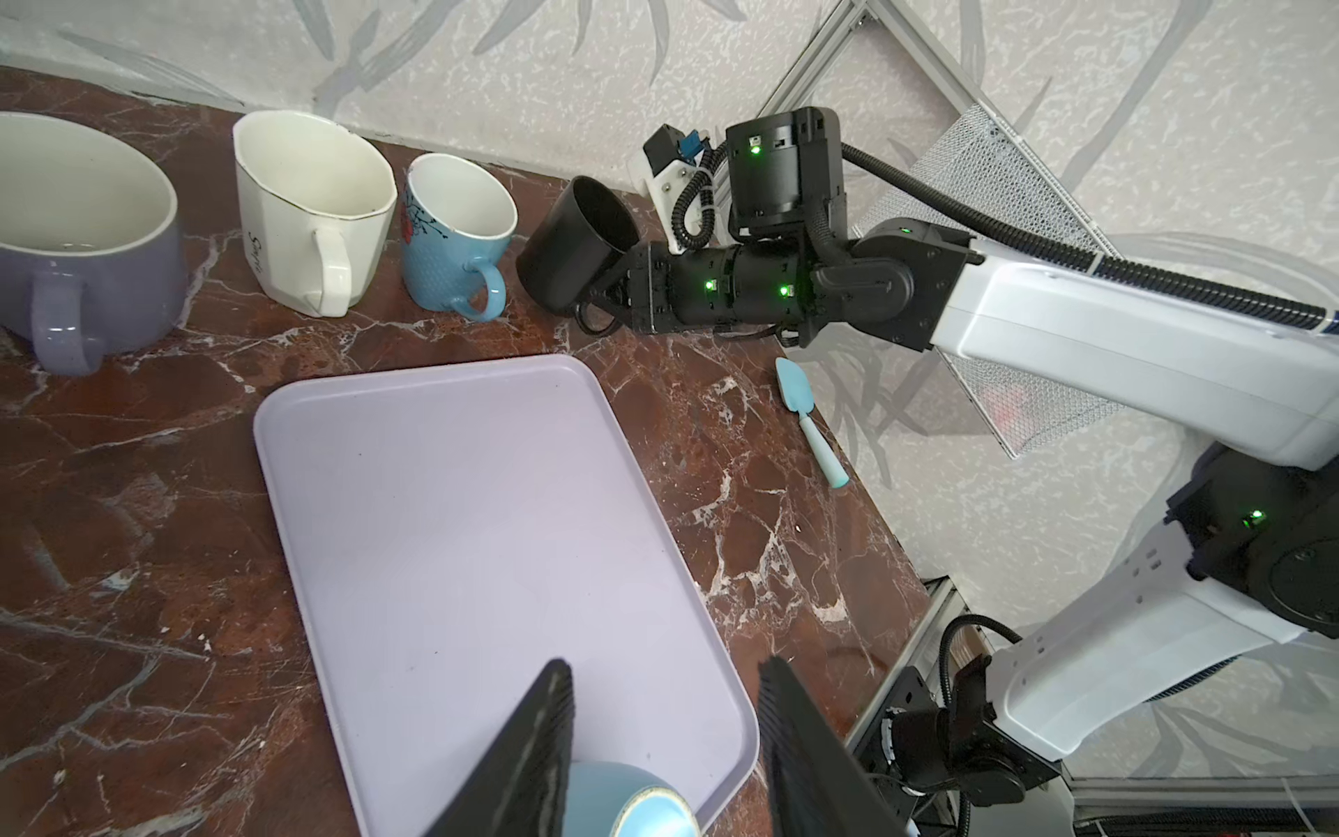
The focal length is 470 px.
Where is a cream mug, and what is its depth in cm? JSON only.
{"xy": [314, 176], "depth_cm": 32.4}
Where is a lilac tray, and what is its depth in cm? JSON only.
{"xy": [481, 550], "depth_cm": 34.9}
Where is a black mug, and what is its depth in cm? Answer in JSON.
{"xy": [583, 236], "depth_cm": 40.3}
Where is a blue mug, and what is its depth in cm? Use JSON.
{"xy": [457, 210], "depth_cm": 40.1}
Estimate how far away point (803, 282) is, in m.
0.32
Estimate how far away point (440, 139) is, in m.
0.56
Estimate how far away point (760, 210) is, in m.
0.31
